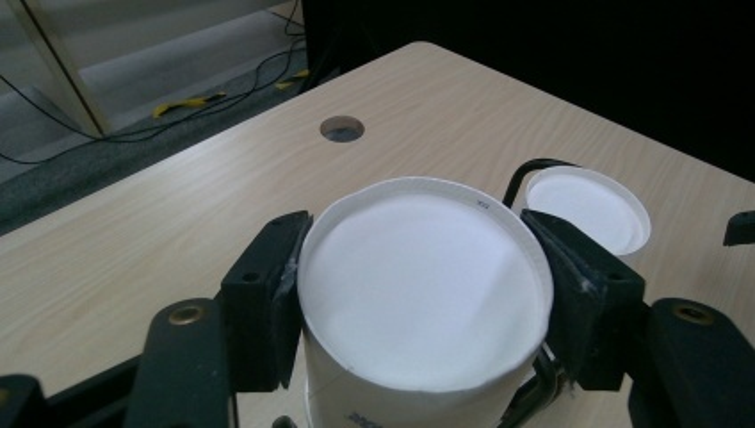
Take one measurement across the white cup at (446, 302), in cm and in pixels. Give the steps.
True span: about 5.0 cm
Edges: (301, 302), (551, 302)
Apparent span = 551 - 301 = 250 px
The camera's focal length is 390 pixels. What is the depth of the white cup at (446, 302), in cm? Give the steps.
Depth = focal length * true span / apparent span = 390 * 5.0 / 250 = 7.8 cm
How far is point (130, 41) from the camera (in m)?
1.290
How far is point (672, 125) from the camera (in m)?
0.879
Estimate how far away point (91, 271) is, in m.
0.293
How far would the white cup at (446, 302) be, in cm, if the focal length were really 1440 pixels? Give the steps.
Depth = focal length * true span / apparent span = 1440 * 5.0 / 250 = 28.8 cm
